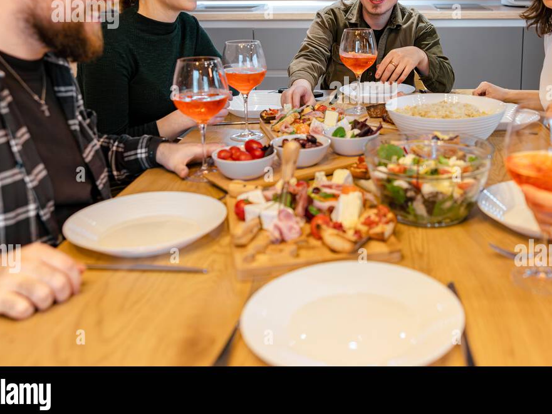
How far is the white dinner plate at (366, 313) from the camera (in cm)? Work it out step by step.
Endpoints: (240, 314), (465, 313)
Physical span ≈ 28.3 cm
Span in the image = sqrt((465 - 240)^2 + (314 - 313)^2) = 225 px
Focal length ≈ 620 px
Distance from the camera = focal length * physical span / span in the image = 620 * 28.3 / 225 = 78.0 cm
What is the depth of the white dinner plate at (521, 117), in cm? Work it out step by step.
Endpoints: (501, 118), (540, 118)
Physical span ≈ 6.1 cm
Span in the image = 540 - 501 = 39 px
Distance from the camera = focal length * physical span / span in the image = 620 * 6.1 / 39 = 97.0 cm
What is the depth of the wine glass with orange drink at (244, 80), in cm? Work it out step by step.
Endpoints: (241, 39), (253, 139)
Physical span ≈ 25.5 cm
Span in the image = sqrt((253 - 241)^2 + (139 - 39)^2) = 101 px
Distance from the camera = focal length * physical span / span in the image = 620 * 25.5 / 101 = 156.5 cm
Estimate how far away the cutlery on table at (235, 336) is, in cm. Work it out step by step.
Endpoints: (260, 285), (218, 366)
Physical span ≈ 10.6 cm
Span in the image = sqrt((260 - 218)^2 + (366 - 285)^2) = 91 px
Distance from the camera = focal length * physical span / span in the image = 620 * 10.6 / 91 = 72.2 cm
